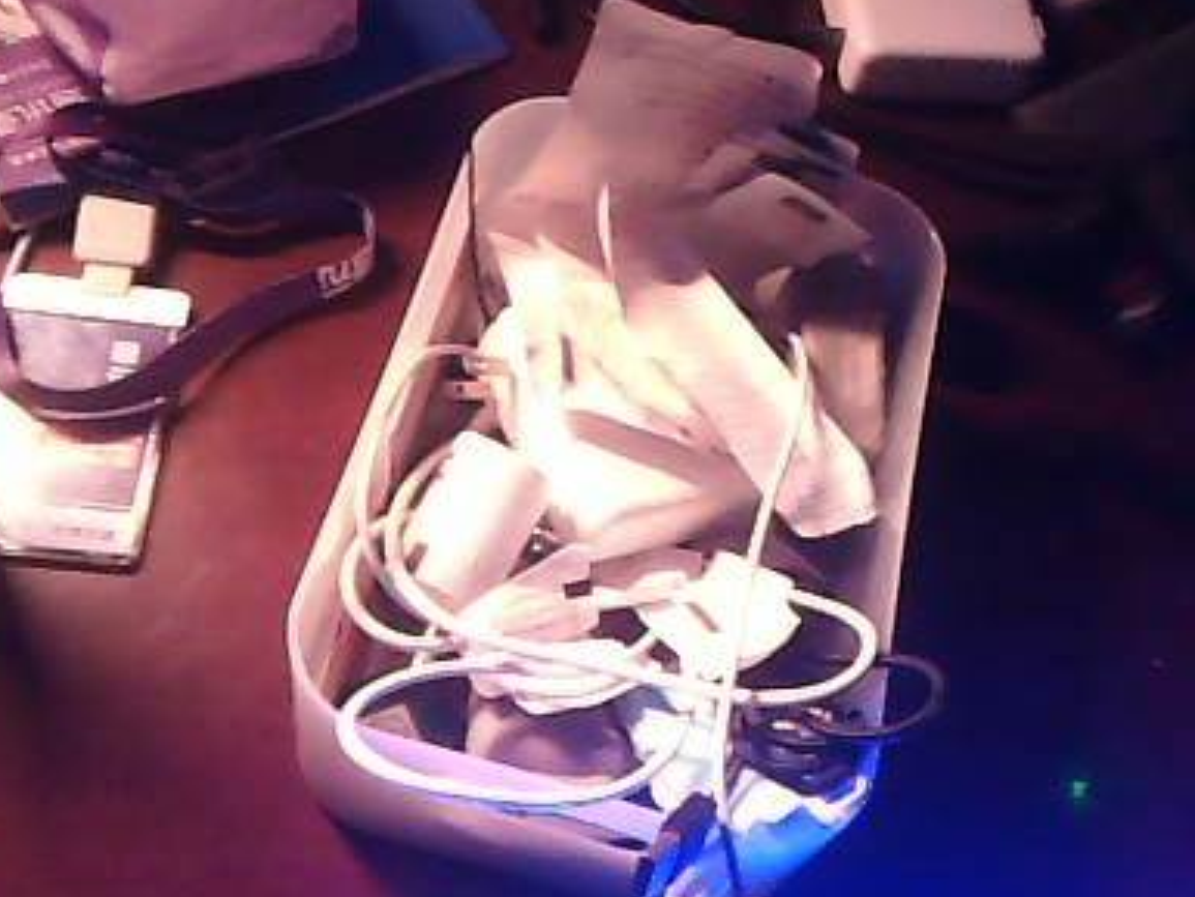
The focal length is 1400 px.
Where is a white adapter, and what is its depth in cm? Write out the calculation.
Location: (926, 1)
Edge pixels: (824, 13), (1035, 13)
Span in the image = 1035 - 824 = 211 px
Real span ≈ 8.5 cm
Distance = focal length · real span / span in the image = 1400 · 8.5 / 211 = 56.4 cm
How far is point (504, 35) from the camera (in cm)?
57.3
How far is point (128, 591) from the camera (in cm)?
43.7
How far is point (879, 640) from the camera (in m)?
0.358
